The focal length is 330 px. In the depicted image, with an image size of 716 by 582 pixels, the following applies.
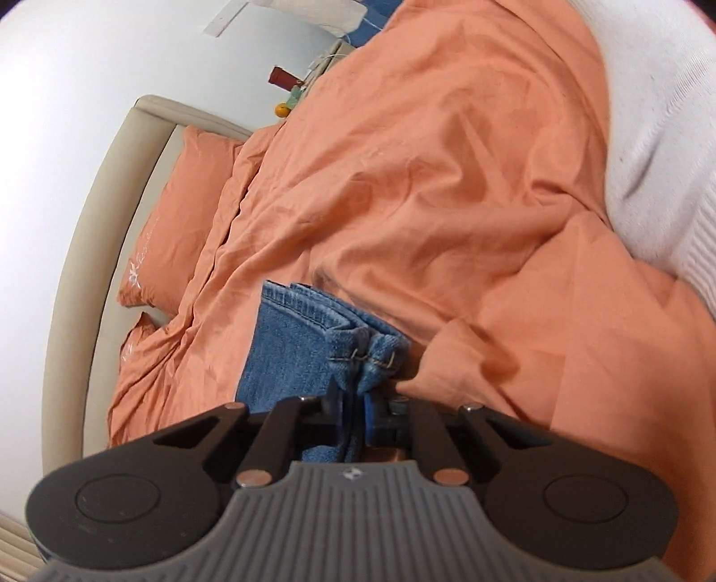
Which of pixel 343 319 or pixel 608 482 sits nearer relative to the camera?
pixel 608 482

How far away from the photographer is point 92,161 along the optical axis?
988mm

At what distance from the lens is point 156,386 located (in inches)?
32.22

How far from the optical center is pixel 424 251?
14.7cm

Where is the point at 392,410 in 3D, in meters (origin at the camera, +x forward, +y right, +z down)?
(0.100, 0.012, 0.034)

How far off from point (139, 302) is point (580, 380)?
1262mm

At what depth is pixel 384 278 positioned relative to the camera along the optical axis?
0.164 meters

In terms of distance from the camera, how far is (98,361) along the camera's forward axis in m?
1.042

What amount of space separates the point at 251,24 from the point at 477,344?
1823mm

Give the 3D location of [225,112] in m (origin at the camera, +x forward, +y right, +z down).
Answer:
(1.216, -0.560, -0.822)

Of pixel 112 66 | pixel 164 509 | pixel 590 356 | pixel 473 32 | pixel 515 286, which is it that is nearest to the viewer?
pixel 164 509

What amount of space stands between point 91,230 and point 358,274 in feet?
4.345

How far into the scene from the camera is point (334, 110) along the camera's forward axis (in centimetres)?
31.9

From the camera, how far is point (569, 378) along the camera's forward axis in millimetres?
81

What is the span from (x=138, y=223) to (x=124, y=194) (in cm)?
13.9

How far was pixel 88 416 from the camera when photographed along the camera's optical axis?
1032 mm

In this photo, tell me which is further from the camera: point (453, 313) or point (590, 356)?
point (453, 313)

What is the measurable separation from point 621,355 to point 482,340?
0.058m

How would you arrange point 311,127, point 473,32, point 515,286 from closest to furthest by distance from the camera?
point 515,286
point 473,32
point 311,127

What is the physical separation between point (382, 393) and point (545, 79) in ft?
0.542

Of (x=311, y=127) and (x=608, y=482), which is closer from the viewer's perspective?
(x=608, y=482)

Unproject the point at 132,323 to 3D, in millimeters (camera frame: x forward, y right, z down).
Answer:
(1060, -833, 79)

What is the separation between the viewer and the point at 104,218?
1000 mm
